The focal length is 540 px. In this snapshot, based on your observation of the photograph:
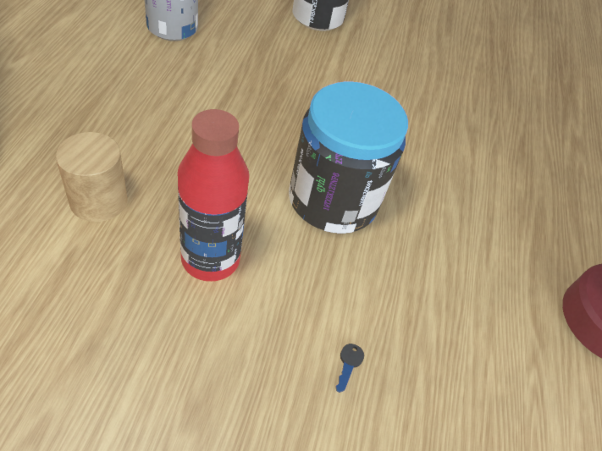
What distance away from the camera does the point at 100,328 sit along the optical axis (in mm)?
410

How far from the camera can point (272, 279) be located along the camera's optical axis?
18.13 inches

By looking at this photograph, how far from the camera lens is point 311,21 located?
0.686 m

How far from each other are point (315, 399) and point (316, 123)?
0.210m

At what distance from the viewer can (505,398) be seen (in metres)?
0.427

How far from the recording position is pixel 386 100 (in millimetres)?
455

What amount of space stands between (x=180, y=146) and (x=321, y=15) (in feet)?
0.887

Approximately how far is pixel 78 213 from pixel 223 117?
188 mm

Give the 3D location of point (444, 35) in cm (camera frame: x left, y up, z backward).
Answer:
(-19.3, 25.7, -73.9)

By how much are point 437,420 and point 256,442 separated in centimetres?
13.7

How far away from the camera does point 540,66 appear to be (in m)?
0.728

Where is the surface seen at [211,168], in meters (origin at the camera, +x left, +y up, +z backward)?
(0.059, 0.037, -0.357)

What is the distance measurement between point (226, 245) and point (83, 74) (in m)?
0.299

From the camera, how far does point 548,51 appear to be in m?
0.755

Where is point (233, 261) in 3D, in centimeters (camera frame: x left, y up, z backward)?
(5.5, -2.9, -44.2)

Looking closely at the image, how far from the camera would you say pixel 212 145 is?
34.3cm

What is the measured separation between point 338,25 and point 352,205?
336 mm

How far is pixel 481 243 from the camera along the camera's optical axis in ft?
1.711
